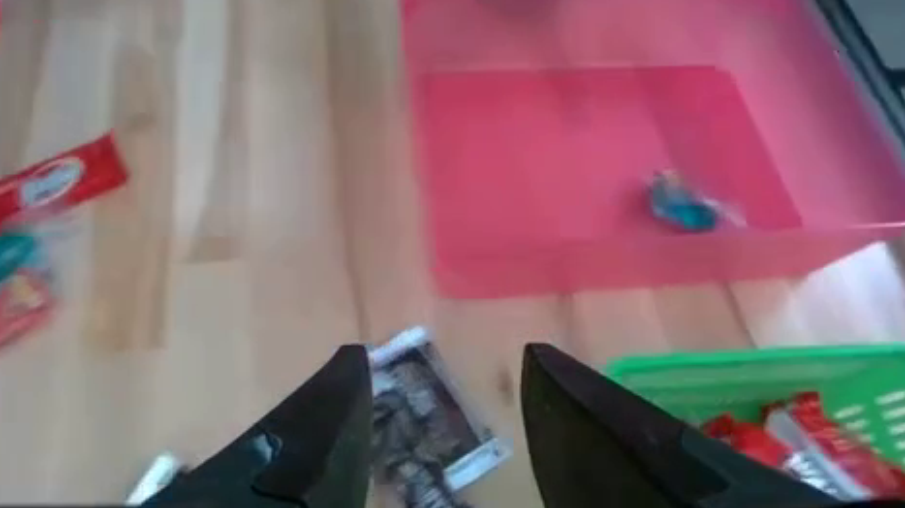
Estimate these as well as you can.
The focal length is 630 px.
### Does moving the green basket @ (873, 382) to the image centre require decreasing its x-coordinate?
Yes.

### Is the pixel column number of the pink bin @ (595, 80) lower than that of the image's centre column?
No.

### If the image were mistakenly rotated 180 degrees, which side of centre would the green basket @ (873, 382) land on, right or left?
Left.

